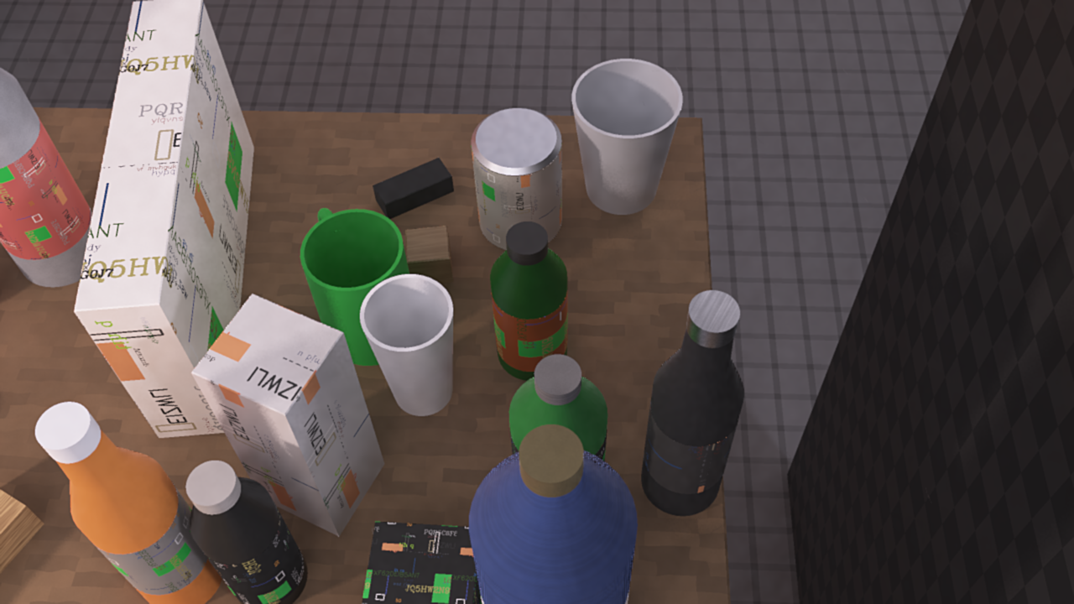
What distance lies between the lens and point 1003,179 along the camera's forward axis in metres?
0.848

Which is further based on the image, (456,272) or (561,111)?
(561,111)

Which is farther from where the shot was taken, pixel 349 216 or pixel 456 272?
pixel 456 272

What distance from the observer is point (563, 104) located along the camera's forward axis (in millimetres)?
2163

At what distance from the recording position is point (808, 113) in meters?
2.134

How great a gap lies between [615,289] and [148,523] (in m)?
0.429

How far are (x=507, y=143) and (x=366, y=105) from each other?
135.5 cm

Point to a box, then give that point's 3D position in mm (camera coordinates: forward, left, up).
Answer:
[168, 216], at (755, 256, 60)

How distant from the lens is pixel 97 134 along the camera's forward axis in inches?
41.27

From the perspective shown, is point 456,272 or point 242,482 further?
point 456,272

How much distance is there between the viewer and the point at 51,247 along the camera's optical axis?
907mm

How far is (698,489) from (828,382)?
2.321ft

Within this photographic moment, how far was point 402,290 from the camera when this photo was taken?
0.814 m

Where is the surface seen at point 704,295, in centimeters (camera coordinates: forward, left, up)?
(64.7, -9.9, 0.4)

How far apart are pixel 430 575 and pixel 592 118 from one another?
432 mm

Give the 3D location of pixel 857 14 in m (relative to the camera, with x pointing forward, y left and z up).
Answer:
(2.291, -0.674, 0.605)

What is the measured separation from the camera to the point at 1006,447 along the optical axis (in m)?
0.829

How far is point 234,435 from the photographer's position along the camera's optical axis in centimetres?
73.4
